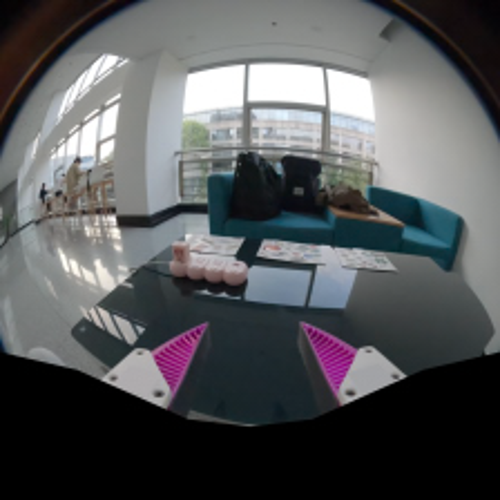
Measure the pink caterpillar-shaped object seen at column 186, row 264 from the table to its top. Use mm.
66

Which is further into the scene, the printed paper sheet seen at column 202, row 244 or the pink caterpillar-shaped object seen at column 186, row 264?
printed paper sheet

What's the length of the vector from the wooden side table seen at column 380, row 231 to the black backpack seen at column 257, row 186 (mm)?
723

